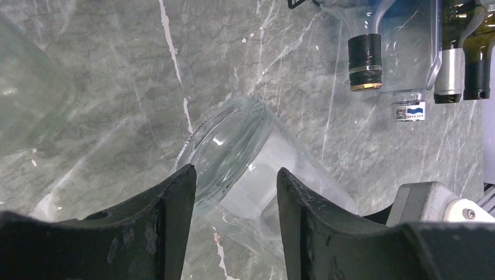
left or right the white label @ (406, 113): right
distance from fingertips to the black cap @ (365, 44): 178 millimetres
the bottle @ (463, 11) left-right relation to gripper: right
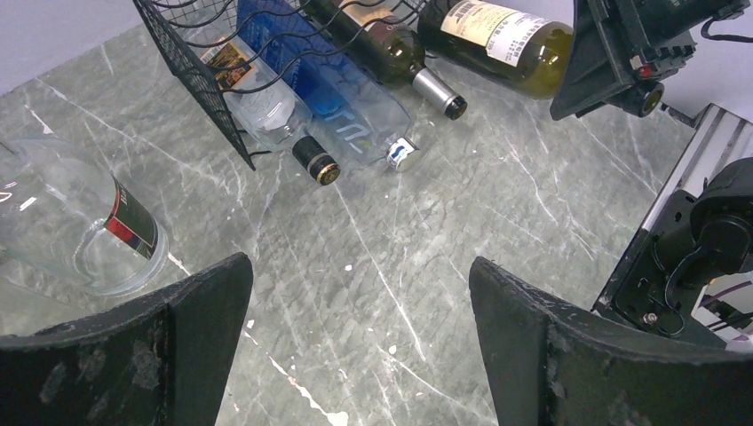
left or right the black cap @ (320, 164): left
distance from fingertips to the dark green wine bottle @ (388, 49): 391 millimetres
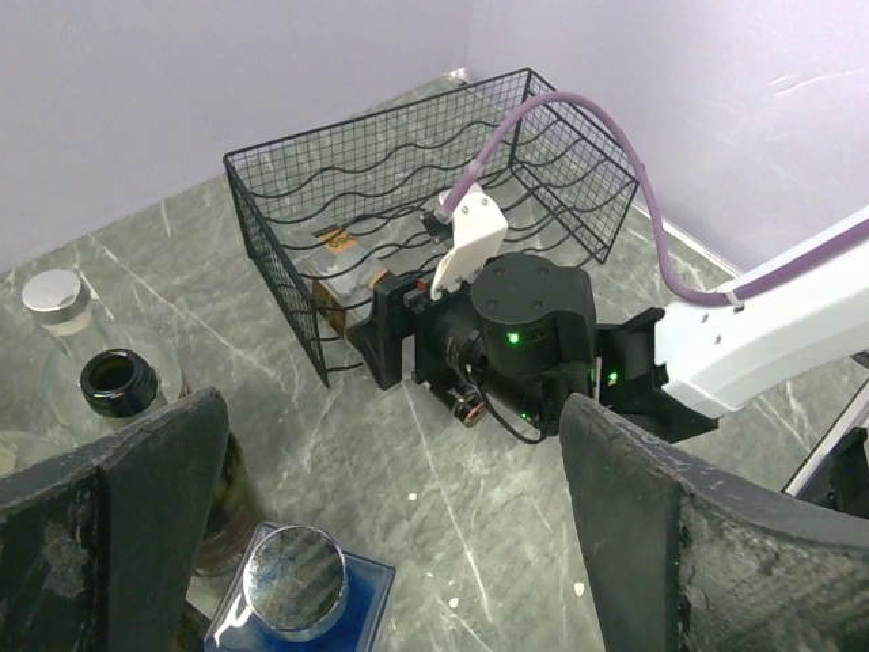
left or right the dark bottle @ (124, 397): left
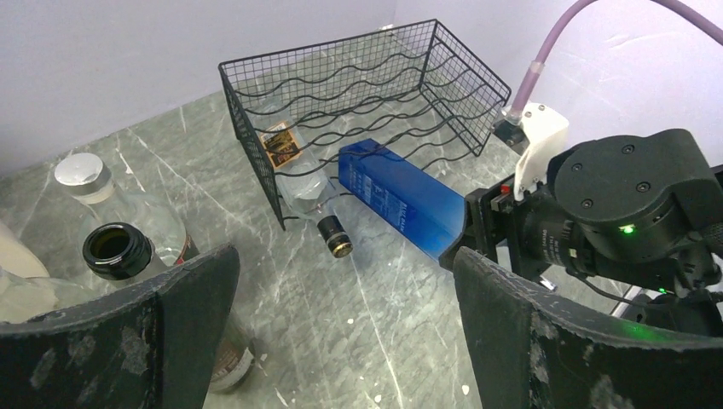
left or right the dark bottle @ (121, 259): left
